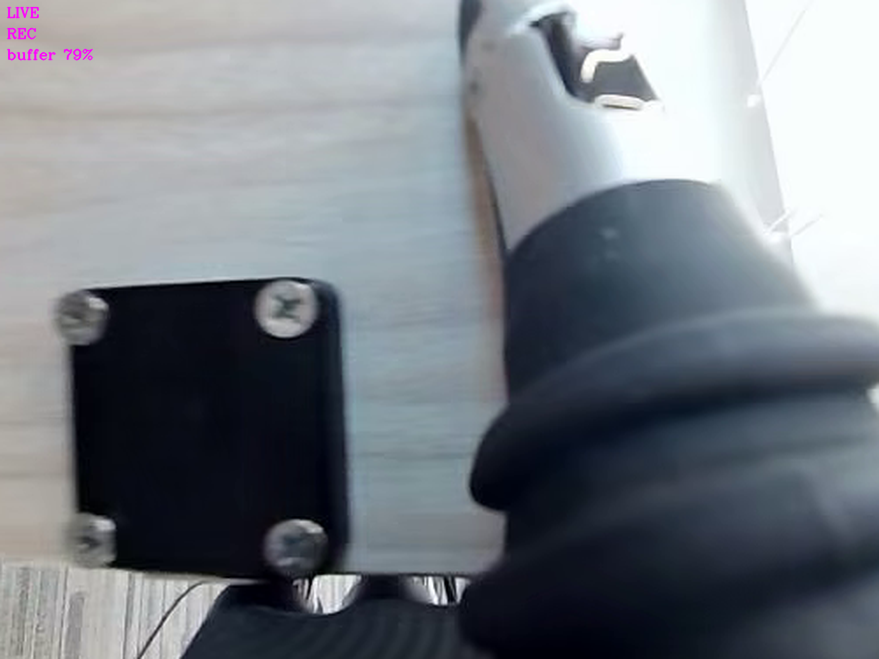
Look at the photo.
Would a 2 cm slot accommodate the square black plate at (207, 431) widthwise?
No.
